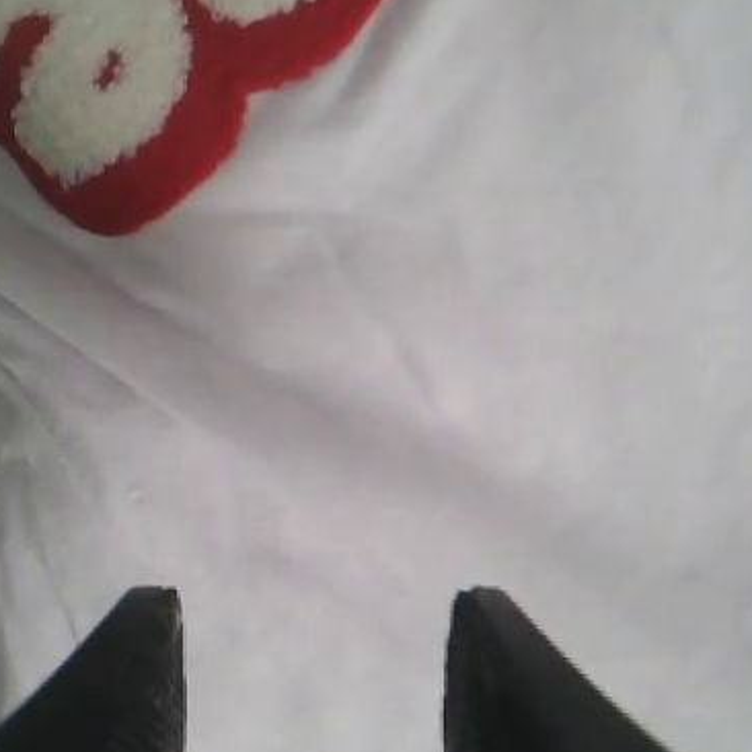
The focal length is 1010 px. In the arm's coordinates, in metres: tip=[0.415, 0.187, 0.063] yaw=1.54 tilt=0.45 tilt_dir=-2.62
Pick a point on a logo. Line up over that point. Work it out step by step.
Logo: at (142, 52)
Spot straight below the gripper: (388, 570)
Offset right in the image: about -0.046 m
Offset up in the image: about 0.093 m
Image right, in the arm's axes = (cos(yaw), sin(yaw)) = (cos(1.54), sin(1.54)) = (0.031, 1.000)
Image up, in the arm's axes = (-sin(yaw), cos(yaw)) = (-1.000, 0.031)
Move = offset right * image right + offset up * image up = -0.046 * (0.031, 1.000) + 0.093 * (-1.000, 0.031) = (-0.094, -0.043) m
New position = tip + move = (0.415, 0.187) + (-0.094, -0.043) = (0.321, 0.144) m
Length of the move = sqrt((-0.094)^2 + (-0.043)^2) = 0.103 m
Lined up before moving (within 0.02 m)? 0.103 >= 0.02, so no
